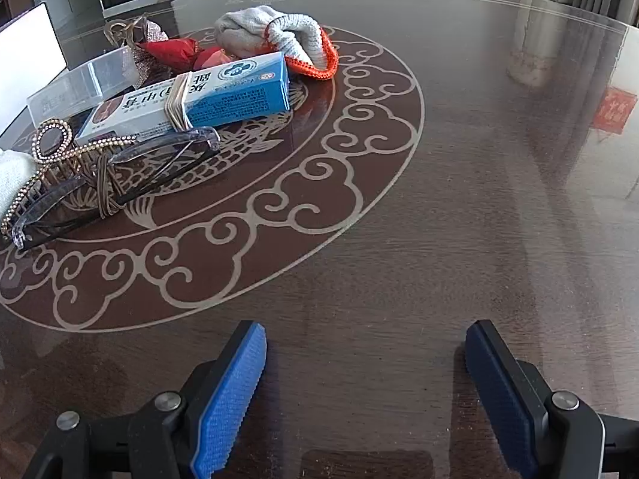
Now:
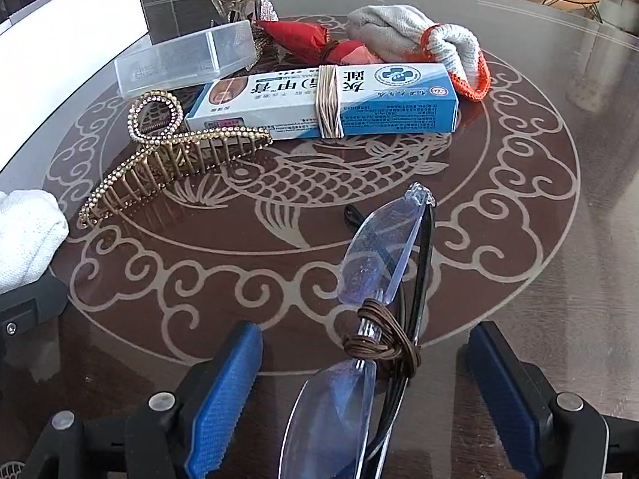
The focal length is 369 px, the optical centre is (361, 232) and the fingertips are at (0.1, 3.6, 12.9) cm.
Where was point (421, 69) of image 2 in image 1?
[259, 60]
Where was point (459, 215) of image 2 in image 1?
[282, 181]
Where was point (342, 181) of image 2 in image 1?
[189, 170]
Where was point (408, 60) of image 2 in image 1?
[256, 54]
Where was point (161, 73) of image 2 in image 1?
[65, 103]
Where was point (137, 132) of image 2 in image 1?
[38, 156]
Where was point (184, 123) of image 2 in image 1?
[72, 142]
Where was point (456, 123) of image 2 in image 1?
[297, 102]
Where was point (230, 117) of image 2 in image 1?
[105, 131]
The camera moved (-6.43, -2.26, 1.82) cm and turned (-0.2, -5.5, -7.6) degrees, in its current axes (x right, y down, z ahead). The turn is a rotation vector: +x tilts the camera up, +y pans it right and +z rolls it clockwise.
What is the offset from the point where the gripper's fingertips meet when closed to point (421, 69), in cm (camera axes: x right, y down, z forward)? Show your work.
Same point in image 1: (259, 60)
Lens distortion: too large to triangulate
Depth by eye: about 19.8 cm
Right of the camera: about 3.5 cm
Down from the camera: about -9.5 cm
From the fingertips = (right, down, depth) - fingertips = (3.5, -9.5, 19.8) - (0.1, 3.6, 12.9) = (3.4, -13.1, 6.9) cm
Between the fingers? no
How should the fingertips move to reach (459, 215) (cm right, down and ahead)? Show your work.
Same point in image 1: (282, 181)
Lens distortion: small
Without the rotation = (282, 181) rotated by (0.2, 5.5, 7.6) degrees = (326, 173)
Shift in x = 326 - 459 = -133 px
Pixels from centre = 326 - 361 = -35 px
Depth = (focal length * move right - pixels from centre * move ahead) / shift = (369 * (-6.43) - (-35) * 1.82) / (-133) = (-2372.67 - (-63.7)) / (-133) = -2308.97 / (-133) = 17.4 cm
Right of the camera = (x - centre x) * depth / focal length = (459 - 361) * 17.4 / 369 = 4.6 cm
Down from the camera = (y - centre y) * depth / focal length = (215 - 232) * 17.4 / 369 = -0.8 cm
From the fingertips = (right, down, depth) - fingertips = (4.6, -0.8, 17.4) - (0.1, 3.6, 12.9) = (4.5, -4.4, 4.5) cm
Between the fingers? no
